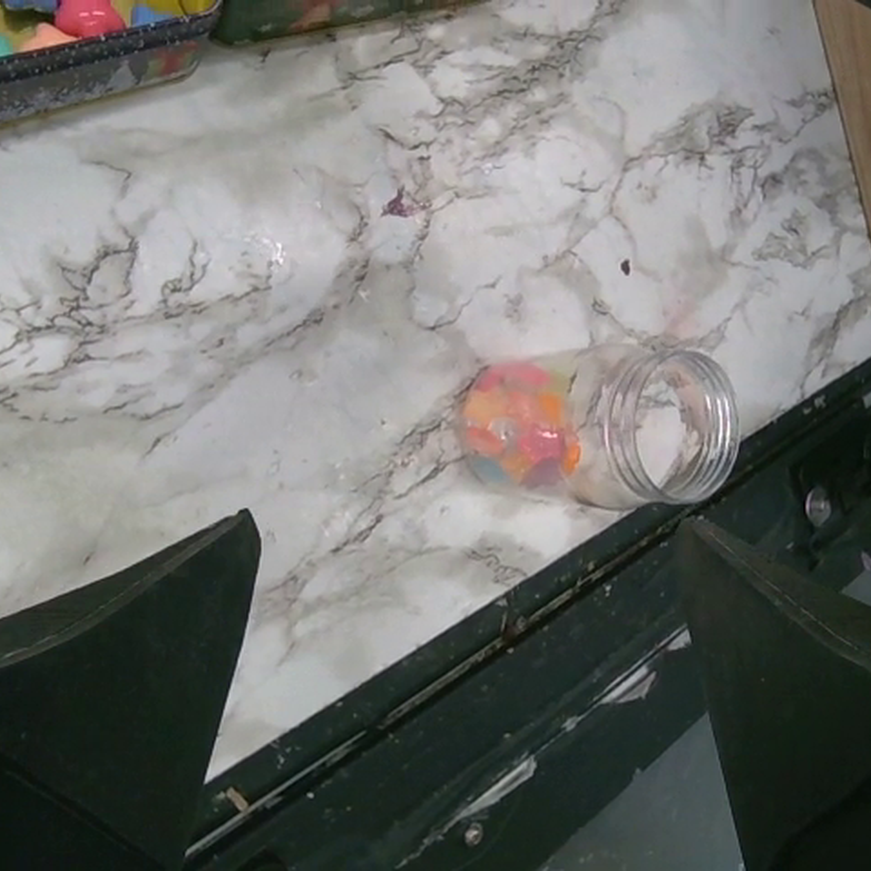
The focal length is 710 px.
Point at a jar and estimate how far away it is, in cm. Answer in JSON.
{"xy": [610, 425], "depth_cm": 27.4}
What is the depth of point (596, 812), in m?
0.423
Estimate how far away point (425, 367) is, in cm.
36.1
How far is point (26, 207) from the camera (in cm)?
26.9
